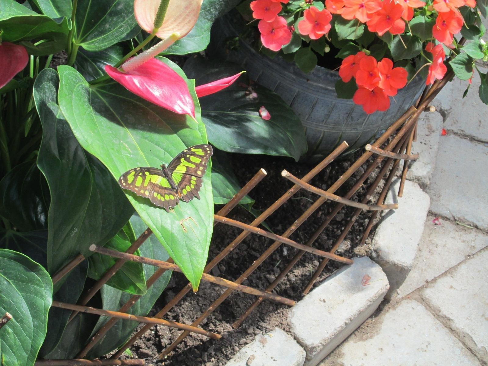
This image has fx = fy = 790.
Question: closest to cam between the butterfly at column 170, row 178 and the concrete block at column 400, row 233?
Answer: butterfly

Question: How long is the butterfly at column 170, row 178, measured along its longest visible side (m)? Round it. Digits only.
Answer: 0.08

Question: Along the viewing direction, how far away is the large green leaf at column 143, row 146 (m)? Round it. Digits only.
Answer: 0.68

